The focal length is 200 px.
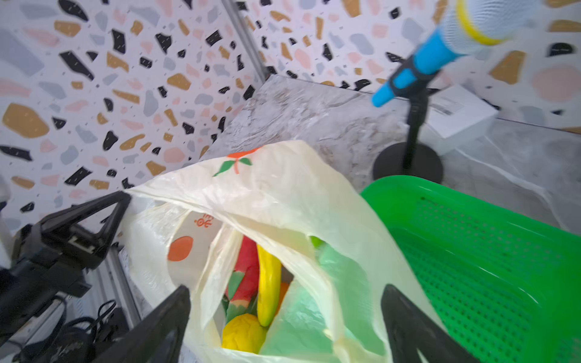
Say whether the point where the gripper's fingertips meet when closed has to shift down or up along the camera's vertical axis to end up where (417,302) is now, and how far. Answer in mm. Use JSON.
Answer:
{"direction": "down", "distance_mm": 41}

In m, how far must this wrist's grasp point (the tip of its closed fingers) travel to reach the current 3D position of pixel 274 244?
0.09

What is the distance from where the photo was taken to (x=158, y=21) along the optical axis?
507mm

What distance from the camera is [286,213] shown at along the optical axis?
18.7 centimetres

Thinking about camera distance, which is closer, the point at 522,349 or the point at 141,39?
the point at 522,349

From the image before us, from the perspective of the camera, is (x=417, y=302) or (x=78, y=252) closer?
(x=417, y=302)

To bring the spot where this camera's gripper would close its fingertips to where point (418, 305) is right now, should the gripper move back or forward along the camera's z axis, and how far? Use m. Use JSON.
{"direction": "forward", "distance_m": 0.065}

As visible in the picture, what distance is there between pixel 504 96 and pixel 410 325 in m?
0.48

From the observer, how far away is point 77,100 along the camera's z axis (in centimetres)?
46.1

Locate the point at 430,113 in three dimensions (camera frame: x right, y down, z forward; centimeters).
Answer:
(25.9, -11.2, 36.5)

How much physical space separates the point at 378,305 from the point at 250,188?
13.9 centimetres

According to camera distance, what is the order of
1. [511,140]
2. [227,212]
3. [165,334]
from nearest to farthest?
[165,334]
[227,212]
[511,140]

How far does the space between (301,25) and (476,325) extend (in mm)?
624

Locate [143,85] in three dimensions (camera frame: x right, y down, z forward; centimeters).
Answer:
(-37.7, -23.3, 53.4)

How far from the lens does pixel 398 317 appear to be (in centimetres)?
8.0

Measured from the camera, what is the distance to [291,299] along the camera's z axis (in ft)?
0.83

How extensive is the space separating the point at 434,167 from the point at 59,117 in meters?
0.78

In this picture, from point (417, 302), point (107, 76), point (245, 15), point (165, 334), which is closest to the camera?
point (165, 334)

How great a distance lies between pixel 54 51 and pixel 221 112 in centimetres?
39.0

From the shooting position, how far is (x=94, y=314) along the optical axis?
49.3cm

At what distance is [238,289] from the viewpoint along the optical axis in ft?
1.03

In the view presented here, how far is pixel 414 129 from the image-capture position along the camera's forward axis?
28.5 centimetres

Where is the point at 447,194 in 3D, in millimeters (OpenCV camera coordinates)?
(202, 17, 255)

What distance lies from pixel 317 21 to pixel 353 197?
1.504 feet

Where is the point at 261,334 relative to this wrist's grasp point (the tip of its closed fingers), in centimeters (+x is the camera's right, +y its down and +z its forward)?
(-3.2, 14.5, 17.9)

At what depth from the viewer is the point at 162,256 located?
0.24 m
